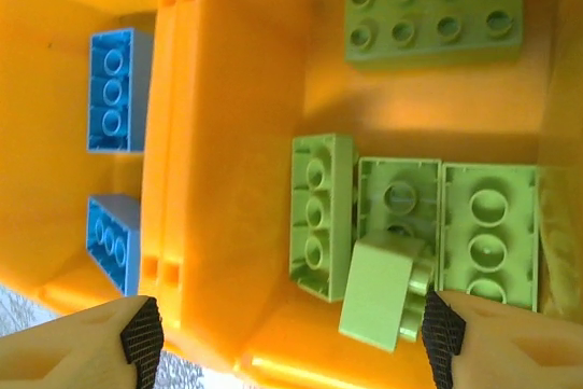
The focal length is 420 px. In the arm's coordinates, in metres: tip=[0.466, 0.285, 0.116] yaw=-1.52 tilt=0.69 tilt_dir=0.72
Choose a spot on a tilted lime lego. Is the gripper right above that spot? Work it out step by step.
Tilted lime lego: at (379, 287)
Where the gripper would land: (360, 272)
Gap right in the image ≈ 0.006 m
Gap up in the image ≈ -0.004 m
Image right, in the arm's axes = (cos(yaw), sin(yaw)) = (cos(-1.52), sin(-1.52)) = (0.051, -0.999)
Image up, in the arm's axes = (-sin(yaw), cos(yaw)) = (0.999, 0.051)
Move = gap right · image right + gap up · image up = 0.006 · (0.051, -0.999) + (-0.004) · (0.999, 0.051) = (-0.004, -0.006) m
New position = tip + move = (0.466, 0.285) + (-0.004, -0.006) = (0.462, 0.279) m
Length of the move = √((-0.004)² + (-0.006)²) = 0.007 m
Lined up (within 0.02 m)? 0.007 < 0.02, so yes
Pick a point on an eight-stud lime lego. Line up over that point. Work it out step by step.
Eight-stud lime lego: at (436, 8)
Where the gripper would land: (360, 272)
Gap right in the image ≈ 0.025 m
Gap up in the image ≈ 0.091 m
Image right, in the arm's axes = (cos(yaw), sin(yaw)) = (cos(-1.52), sin(-1.52)) = (0.051, -0.999)
Image up, in the arm's axes = (-sin(yaw), cos(yaw)) = (0.999, 0.051)
Move = gap right · image right + gap up · image up = 0.025 · (0.051, -0.999) + 0.091 · (0.999, 0.051) = (0.092, -0.020) m
New position = tip + move = (0.466, 0.285) + (0.092, -0.020) = (0.558, 0.265) m
Length of the move = √(0.092² + (-0.020)²) = 0.094 m
Lined up already (within 0.02 m)? 0.094 ≥ 0.02, so no
